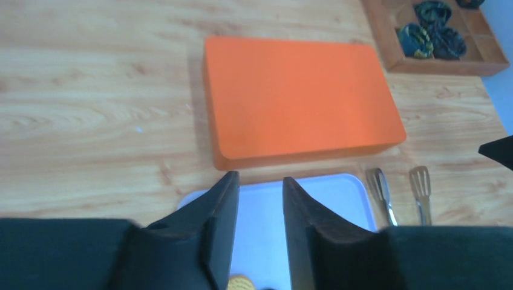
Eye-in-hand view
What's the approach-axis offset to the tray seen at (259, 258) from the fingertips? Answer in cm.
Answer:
3.5 centimetres more.
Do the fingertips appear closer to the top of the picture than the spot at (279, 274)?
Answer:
Yes.
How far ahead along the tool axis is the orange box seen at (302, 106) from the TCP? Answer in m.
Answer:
The orange box seen at (302, 106): 0.225 metres.
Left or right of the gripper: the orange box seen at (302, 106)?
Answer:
My answer: right.
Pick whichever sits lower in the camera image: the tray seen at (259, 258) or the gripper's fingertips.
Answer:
In the camera image, the tray seen at (259, 258) appears lower than the gripper's fingertips.
